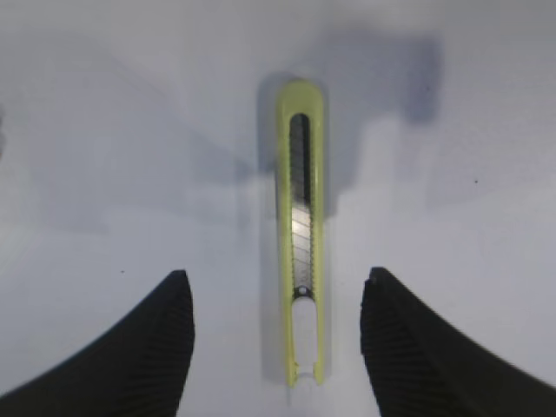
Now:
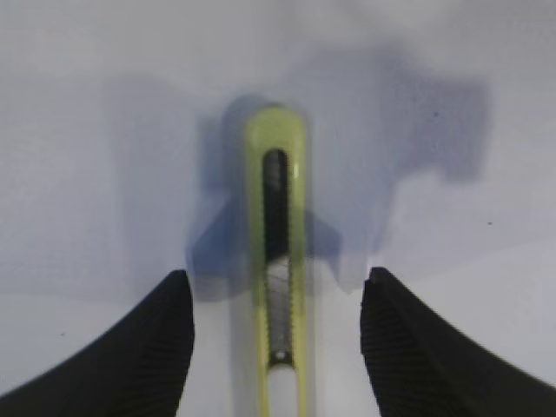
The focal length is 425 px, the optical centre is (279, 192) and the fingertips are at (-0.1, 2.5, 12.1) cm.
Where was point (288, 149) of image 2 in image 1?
[310, 114]
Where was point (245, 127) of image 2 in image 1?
[275, 96]
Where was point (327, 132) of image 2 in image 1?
[341, 101]
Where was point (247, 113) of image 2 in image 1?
[276, 87]
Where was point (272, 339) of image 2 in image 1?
[295, 275]
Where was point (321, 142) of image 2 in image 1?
[337, 110]
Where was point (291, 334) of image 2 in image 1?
[311, 272]
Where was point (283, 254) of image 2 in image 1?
[305, 203]
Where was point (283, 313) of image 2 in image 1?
[305, 253]
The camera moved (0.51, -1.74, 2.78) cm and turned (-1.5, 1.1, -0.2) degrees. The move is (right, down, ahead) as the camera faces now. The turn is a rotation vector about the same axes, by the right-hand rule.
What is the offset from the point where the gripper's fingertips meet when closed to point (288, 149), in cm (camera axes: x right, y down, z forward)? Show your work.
In image 1: (310, 114)
Lens distortion: small
With the camera's turn undone = (310, 114) rotated by (1.5, -1.1, 0.2) degrees = (302, 103)
Parallax in y = 103 − 149 = -46 px
Pixels from centre = 103 − 192 = -89 px
Depth = (focal length × move down − pixels from centre × move ahead) / parallax = (425 × (-1.74) − (-89) × 2.78) / (-46) = (-739.5 − (-247.42)) / (-46) = -492.08 / (-46) = 10.7 cm
Right of the camera = (x − centre x) × depth / focal length = (288 − 279) × 10.7 / 425 = 0.2 cm
Down from the camera = (y − centre y) × depth / focal length = (149 − 192) × 10.7 / 425 = -1.1 cm
From the fingertips = (right, down, depth) − fingertips = (0.2, -1.1, 10.7) − (-0.1, 2.5, 12.1) = (0.3, -3.6, -1.4) cm
Would closing now pinch that exact spot? no
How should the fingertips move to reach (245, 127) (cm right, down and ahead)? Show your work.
In image 1: (275, 96)
Lens distortion: small
With the camera's turn undone = (275, 96) rotated by (1.5, -1.1, 0.2) degrees = (267, 84)
Parallax in y = 84 − 127 = -43 px
Pixels from centre = 84 − 192 = -108 px
Depth = (focal length × move down − pixels from centre × move ahead) / parallax = (425 × (-1.74) − (-108) × 2.78) / (-43) = (-739.5 − (-300.24)) / (-43) = -439.26 / (-43) = 10.2 cm
Right of the camera = (x − centre x) × depth / focal length = (245 − 279) × 10.2 / 425 = -0.8 cm
Down from the camera = (y − centre y) × depth / focal length = (127 − 192) × 10.2 / 425 = -1.6 cm
From the fingertips = (right, down, depth) − fingertips = (-0.8, -1.6, 10.2) − (-0.1, 2.5, 12.1) = (-0.7, -4.1, -1.9) cm
Would closing now pinch that exact spot? no
